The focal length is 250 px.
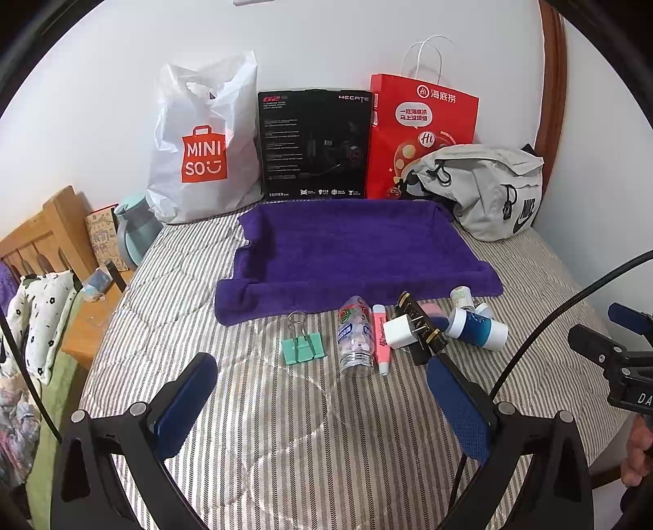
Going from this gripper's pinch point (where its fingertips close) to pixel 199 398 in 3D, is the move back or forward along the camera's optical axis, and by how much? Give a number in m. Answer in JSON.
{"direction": "back", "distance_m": 0.045}

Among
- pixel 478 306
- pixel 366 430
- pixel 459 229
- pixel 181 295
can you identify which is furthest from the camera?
pixel 459 229

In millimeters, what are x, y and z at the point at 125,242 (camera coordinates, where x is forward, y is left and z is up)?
(407, 418, 86)

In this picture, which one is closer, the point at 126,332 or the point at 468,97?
the point at 126,332

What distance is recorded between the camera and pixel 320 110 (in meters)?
0.38

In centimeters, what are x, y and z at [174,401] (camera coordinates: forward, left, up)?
(6.8, 5.1, -4.1)

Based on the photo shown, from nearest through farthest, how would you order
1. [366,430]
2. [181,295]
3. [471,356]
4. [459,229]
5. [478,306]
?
[366,430], [471,356], [478,306], [181,295], [459,229]

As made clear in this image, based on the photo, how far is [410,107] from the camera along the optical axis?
1.156 ft

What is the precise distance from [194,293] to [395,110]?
45.5cm

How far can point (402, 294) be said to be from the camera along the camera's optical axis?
0.913 feet

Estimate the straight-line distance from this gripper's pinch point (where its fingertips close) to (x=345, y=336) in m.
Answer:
0.12

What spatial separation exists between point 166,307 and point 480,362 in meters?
0.41

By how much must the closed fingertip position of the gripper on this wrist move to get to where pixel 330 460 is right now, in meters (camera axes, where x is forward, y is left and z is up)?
(0.047, -0.007, -0.119)

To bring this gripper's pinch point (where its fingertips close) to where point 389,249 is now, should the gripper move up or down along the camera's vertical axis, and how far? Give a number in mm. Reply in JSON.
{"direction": "up", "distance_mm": 87}

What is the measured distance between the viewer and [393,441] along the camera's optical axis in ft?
0.62

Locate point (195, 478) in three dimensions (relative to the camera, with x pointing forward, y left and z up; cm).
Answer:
(15.3, 11.6, -17.8)

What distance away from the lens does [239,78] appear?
32.1 cm

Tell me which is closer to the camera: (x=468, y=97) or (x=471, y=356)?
(x=471, y=356)

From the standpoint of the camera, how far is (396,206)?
17.13 inches

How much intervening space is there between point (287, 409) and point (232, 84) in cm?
51.3

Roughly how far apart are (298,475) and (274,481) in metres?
0.02

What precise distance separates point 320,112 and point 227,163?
19.0cm

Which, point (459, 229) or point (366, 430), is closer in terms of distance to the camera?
point (366, 430)

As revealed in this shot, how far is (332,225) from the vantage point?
1.397ft

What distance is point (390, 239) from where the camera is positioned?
1.315 ft

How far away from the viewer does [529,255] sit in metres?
0.40

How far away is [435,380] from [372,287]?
19.3 centimetres
